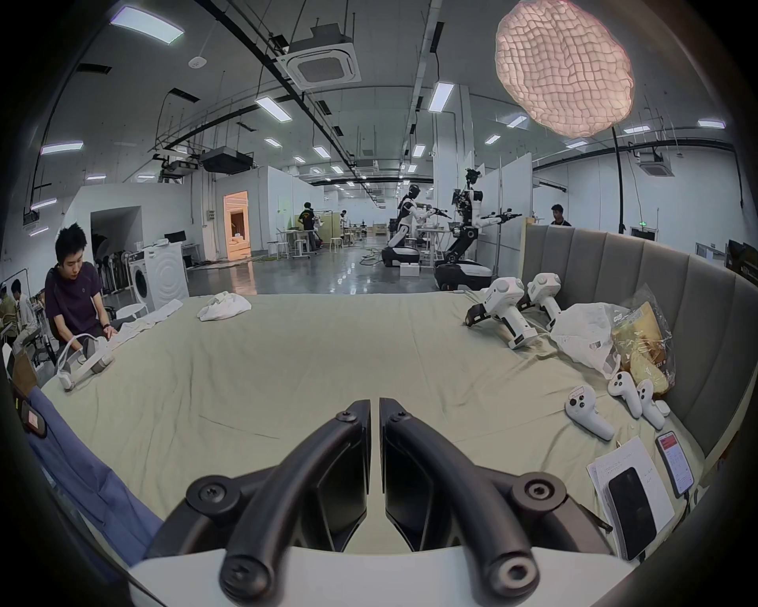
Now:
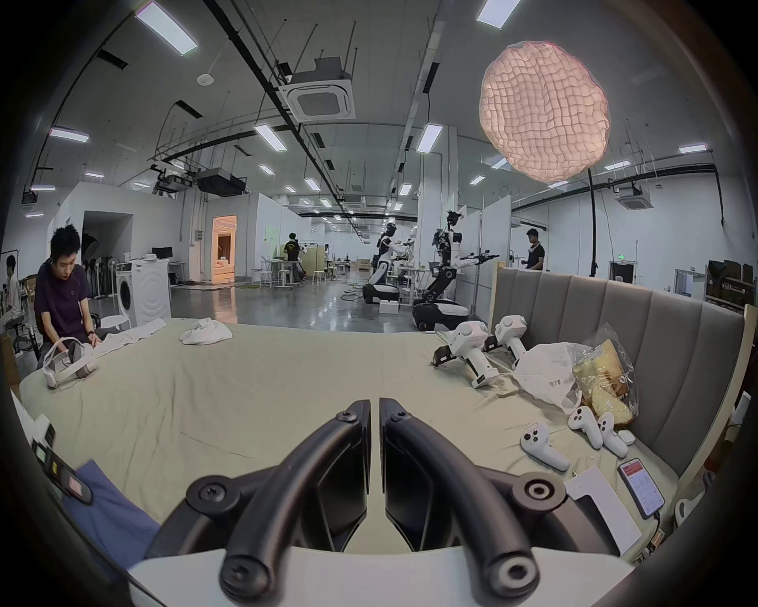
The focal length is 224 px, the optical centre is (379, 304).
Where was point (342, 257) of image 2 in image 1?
[357, 222]
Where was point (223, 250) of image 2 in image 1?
[236, 227]
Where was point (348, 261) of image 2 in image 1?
[364, 226]
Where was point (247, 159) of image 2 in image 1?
[251, 134]
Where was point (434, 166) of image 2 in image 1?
[447, 126]
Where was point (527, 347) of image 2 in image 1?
[562, 307]
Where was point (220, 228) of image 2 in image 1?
[232, 206]
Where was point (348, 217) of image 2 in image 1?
[361, 183]
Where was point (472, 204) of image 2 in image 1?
[489, 164]
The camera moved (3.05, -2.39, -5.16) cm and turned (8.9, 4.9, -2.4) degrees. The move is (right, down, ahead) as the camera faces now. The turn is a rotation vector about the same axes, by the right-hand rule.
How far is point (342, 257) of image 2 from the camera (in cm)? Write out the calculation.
In image 1: (357, 222)
Lens distortion: small
With the camera's turn undone = (357, 222) rotated by (-8.9, -4.9, 2.4) degrees = (341, 258)
Shift in x = 341 - 342 = -1 px, too small to triangulate
Depth ≈ 726.5 cm
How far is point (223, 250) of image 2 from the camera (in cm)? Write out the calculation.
In image 1: (236, 227)
Lens distortion: too large to triangulate
Depth ≈ 629.0 cm
